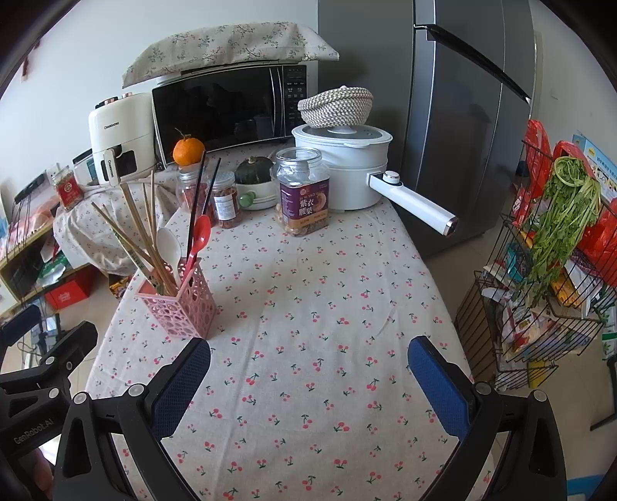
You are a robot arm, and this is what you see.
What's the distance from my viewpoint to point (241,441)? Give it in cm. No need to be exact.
It's 21cm away.
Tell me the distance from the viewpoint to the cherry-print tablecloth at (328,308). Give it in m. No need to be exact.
It's about 0.36m away.
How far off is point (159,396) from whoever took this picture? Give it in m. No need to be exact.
0.06m from the camera.
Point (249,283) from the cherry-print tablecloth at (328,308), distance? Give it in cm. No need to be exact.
About 14cm, straight-line.
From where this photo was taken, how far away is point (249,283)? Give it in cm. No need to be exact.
Estimated at 39cm.
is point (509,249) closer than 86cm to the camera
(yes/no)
Yes
